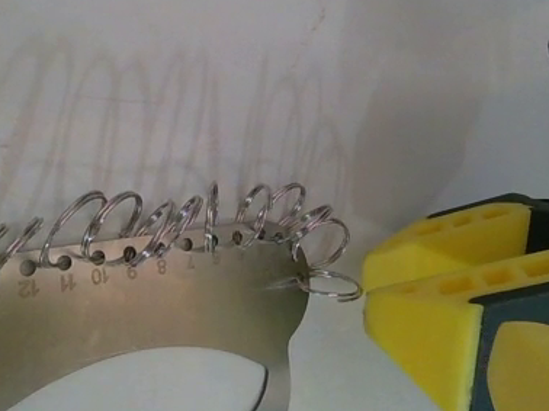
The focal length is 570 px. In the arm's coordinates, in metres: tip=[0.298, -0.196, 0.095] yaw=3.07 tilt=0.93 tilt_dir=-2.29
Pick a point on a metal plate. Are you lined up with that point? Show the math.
Metal plate: at (51, 323)
Spot straight below the gripper: (58, 327)
Gap right in the picture ≈ -0.002 m
Gap up in the picture ≈ 0.002 m
Picture right, in the arm's axes = (cos(yaw), sin(yaw)) = (cos(3.07), sin(3.07)) = (-0.997, 0.072)
Picture up, in the arm's axes = (-sin(yaw), cos(yaw)) = (-0.072, -0.997)
Move = gap right × picture right + gap up × picture up = -0.002 × (-0.997, 0.072) + 0.002 × (-0.072, -0.997) = (0.002, -0.002) m
Goal = tip + move = (0.298, -0.196) + (0.002, -0.002) = (0.300, -0.198) m
Distance to move = √(0.002² + (-0.002)²) = 0.003 m
Lined up (within 0.02 m)? 0.003 < 0.02, so yes
